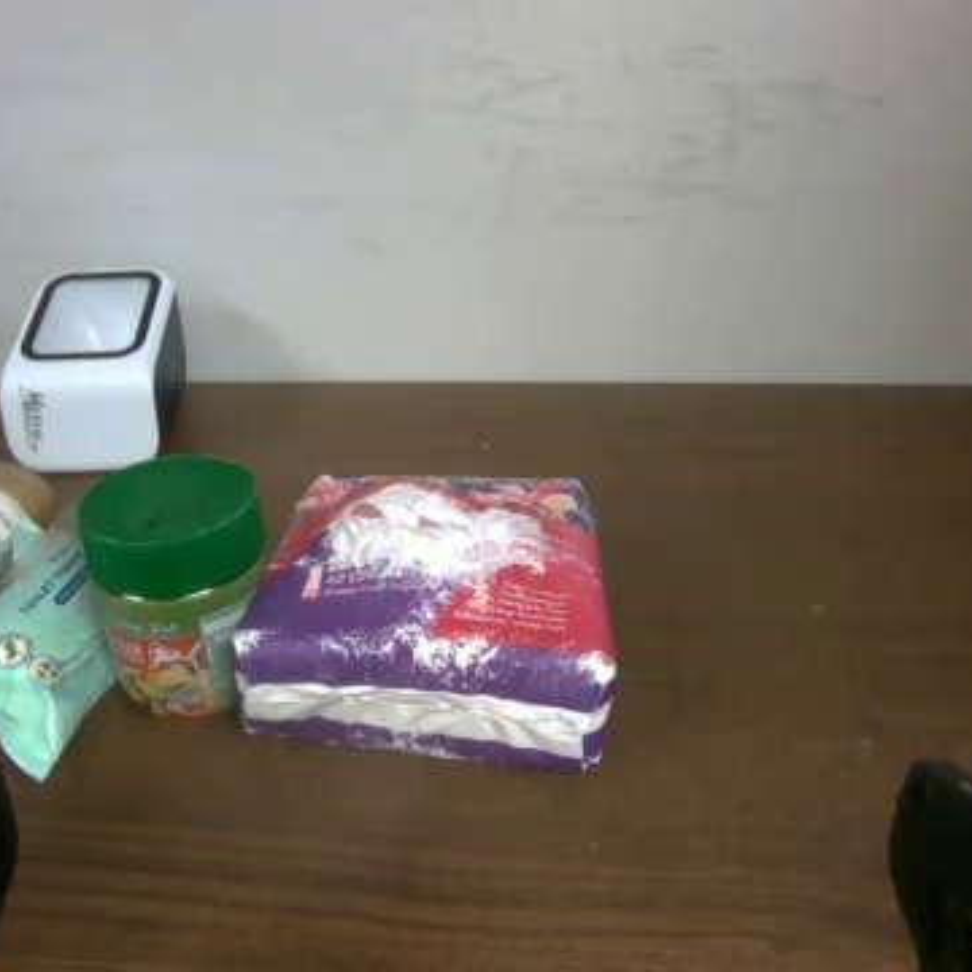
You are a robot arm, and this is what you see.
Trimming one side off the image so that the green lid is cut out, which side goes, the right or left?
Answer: left
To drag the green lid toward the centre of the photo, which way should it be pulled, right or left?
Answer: right
